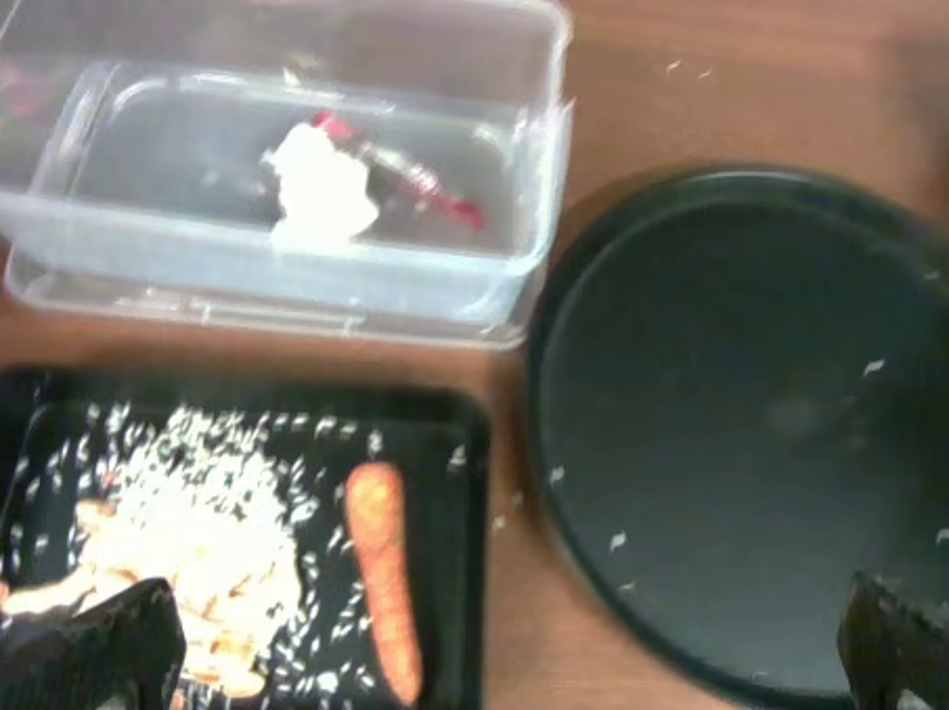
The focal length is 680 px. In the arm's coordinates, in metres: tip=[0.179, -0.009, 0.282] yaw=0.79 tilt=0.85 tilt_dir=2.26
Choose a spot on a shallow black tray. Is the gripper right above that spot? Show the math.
Shallow black tray: at (28, 405)
Spot straight below the gripper: (448, 639)
Offset right in the picture ≈ -0.236 m
Offset up in the picture ≈ 0.116 m
Picture right, in the arm's axes = (cos(yaw), sin(yaw)) = (cos(0.79), sin(0.79)) = (0.704, 0.710)
Picture up, in the arm's axes = (-sin(yaw), cos(yaw)) = (-0.710, 0.704)
Move = offset right * picture right + offset up * picture up = -0.236 * (0.704, 0.710) + 0.116 * (-0.710, 0.704) = (-0.249, -0.086) m
Target = tip + move = (0.179, -0.009) + (-0.249, -0.086) = (-0.070, -0.095) m
Length of the move = sqrt((-0.249)^2 + (-0.086)^2) = 0.263 m
Lined up (within 0.02 m)? 0.263 >= 0.02, so no
